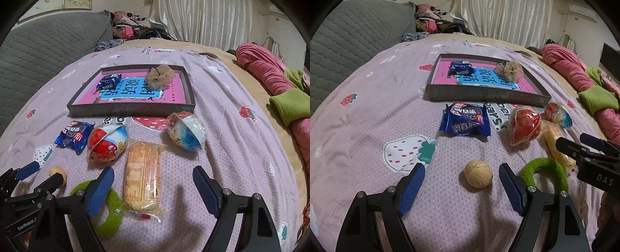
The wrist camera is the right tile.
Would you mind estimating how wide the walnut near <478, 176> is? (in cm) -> From the image, the width of the walnut near <478, 176> is estimated at 2.8 cm.
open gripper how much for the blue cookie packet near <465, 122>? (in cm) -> In reality, the blue cookie packet near <465, 122> is 7.3 cm wide.
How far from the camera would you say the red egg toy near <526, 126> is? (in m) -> The distance between the lens and the red egg toy near <526, 126> is 0.144 m.
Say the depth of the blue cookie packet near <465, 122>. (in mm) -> The blue cookie packet near <465, 122> sits 164 mm from the camera.
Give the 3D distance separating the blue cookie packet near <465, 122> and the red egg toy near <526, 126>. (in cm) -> The red egg toy near <526, 126> lies at a distance from the blue cookie packet near <465, 122> of about 8.4 cm.
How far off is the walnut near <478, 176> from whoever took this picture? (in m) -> The estimated depth of the walnut near <478, 176> from the camera is 0.116 m.
